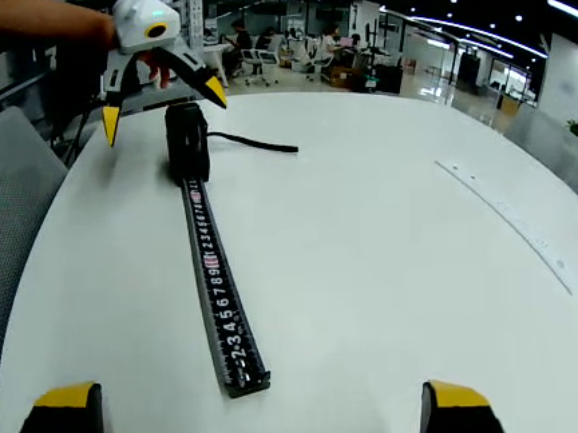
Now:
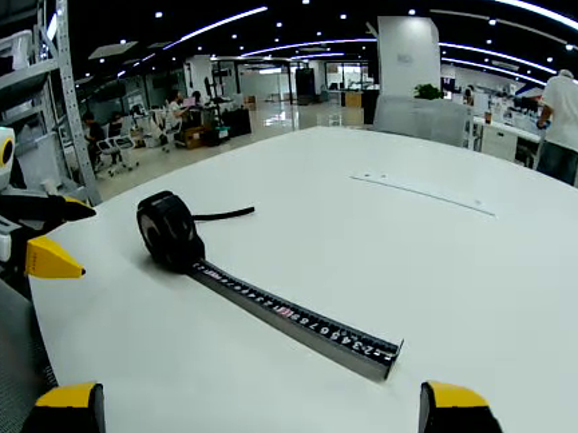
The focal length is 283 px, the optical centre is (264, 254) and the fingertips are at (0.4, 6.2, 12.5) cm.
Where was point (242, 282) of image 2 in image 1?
[211, 215]
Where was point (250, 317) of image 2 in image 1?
[188, 251]
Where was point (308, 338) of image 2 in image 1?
[205, 300]
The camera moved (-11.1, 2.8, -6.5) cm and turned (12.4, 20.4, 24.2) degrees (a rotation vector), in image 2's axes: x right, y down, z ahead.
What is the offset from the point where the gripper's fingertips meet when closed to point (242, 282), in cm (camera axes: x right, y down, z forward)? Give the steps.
In image 1: (211, 215)
Lens distortion: small
Corrected for the turn = (211, 215) rotated by (-12.4, -20.4, -24.2) degrees = (96, 327)
Shift in x = 96 - 242 = -146 px
Pixels from centre = 96 - 264 = -168 px
Depth = (focal length * move right - pixels from centre * move ahead) / shift = (283 * (-11.1) - (-168) * (-6.5)) / (-146) = (-3141.3 - 1092) / (-146) = -4233.3 / (-146) = 29.0 cm
Right of the camera = (x - centre x) * depth / focal length = (242 - 264) * 29.0 / 283 = -2.3 cm
Down from the camera = (y - centre y) * depth / focal length = (282 - 254) * 29.0 / 283 = 2.9 cm
Offset = (right, down, depth) - fingertips = (-2.3, 2.9, 29.0) - (0.4, 6.2, 12.5) = (-2.7, -3.3, 16.5) cm
Between the fingers? no
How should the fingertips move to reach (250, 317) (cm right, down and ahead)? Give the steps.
In image 1: (188, 251)
Lens distortion: small
Corrected for the turn = (188, 251) rotated by (-12.4, -20.4, -24.2) degrees = (82, 381)
Shift in x = 82 - 250 = -168 px
Pixels from centre = 82 - 264 = -182 px
Depth = (focal length * move right - pixels from centre * move ahead) / shift = (283 * (-11.1) - (-182) * (-6.5)) / (-168) = (-3141.3 - 1183) / (-168) = -4324.3 / (-168) = 25.7 cm
Right of the camera ~ -1.3 cm
Down from the camera ~ 5.9 cm
Offset = (right, down, depth) - fingertips = (-1.3, 5.9, 25.7) - (0.4, 6.2, 12.5) = (-1.7, -0.3, 13.2) cm
Between the fingers? no
